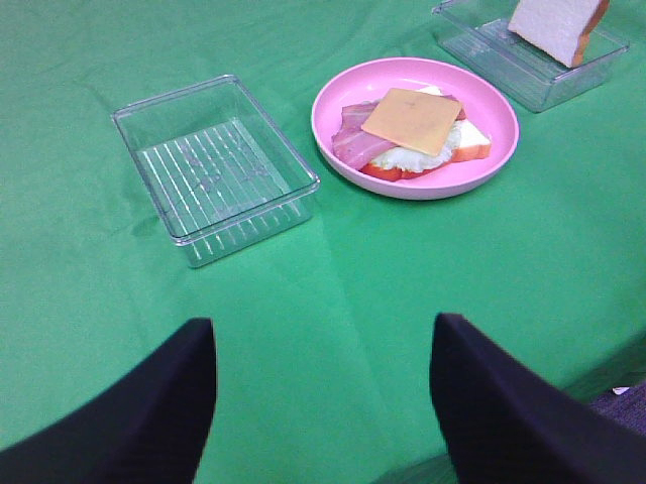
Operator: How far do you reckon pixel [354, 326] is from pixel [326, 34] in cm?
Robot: 43.8 centimetres
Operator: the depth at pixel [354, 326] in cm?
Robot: 39.4 centimetres
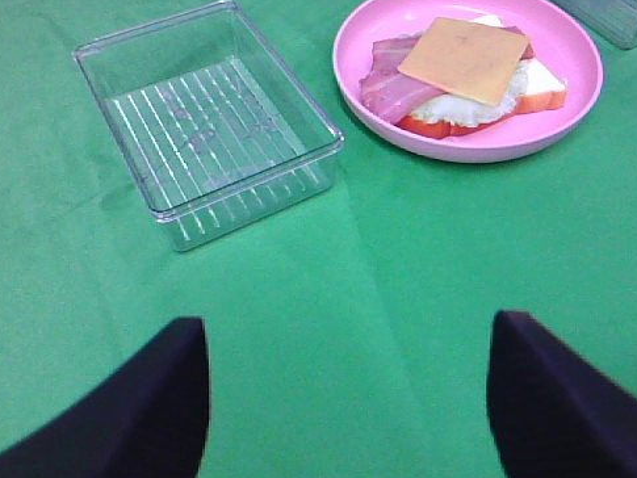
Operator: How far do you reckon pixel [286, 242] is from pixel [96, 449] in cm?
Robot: 36.0 centimetres
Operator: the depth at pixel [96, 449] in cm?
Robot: 7.8 centimetres
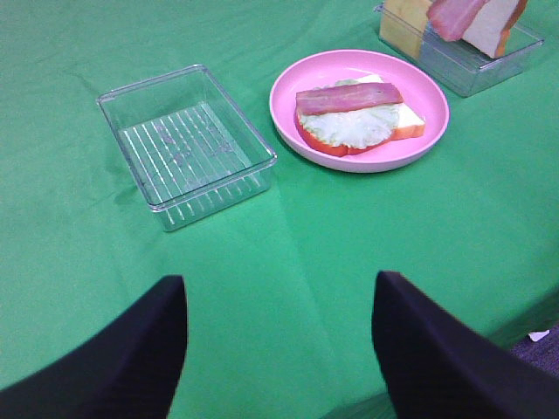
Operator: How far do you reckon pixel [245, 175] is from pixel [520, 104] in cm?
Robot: 38.0 centimetres
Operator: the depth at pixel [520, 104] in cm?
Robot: 55.7 centimetres
